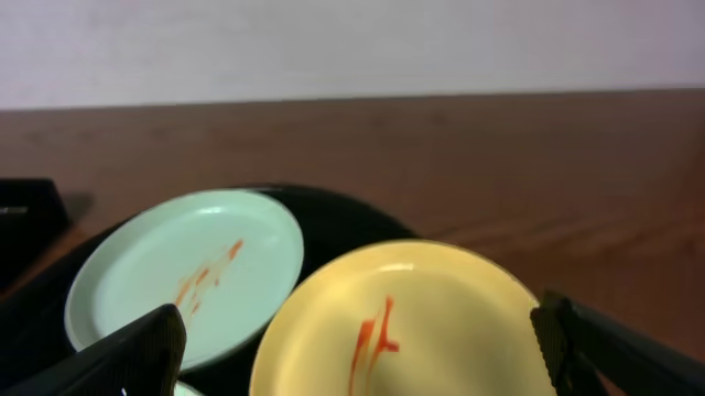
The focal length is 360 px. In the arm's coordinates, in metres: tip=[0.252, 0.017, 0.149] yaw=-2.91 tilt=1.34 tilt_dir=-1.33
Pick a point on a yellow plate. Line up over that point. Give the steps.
Yellow plate: pixel (402, 323)
Where the gripper would land: below the image
Error right in the image ≈ 0.031 m
Error up in the image ≈ 0.095 m
Image right, in the arm's axes = (cos(yaw), sin(yaw)) = (cos(-2.91), sin(-2.91)) = (-0.973, -0.230)
Image up, in the arm's axes = (-sin(yaw), cos(yaw)) = (0.230, -0.973)
Move = error right × image right + error up × image up = 0.031 × (-0.973, -0.230) + 0.095 × (0.230, -0.973) = (-0.008, -0.100) m
New position = tip + move = (0.252, 0.017) + (-0.008, -0.100) = (0.244, -0.083) m
Length of the move = √((-0.008)² + (-0.100)²) = 0.100 m
Already lined up (within 0.02 m)? 0.100 ≥ 0.02, so no
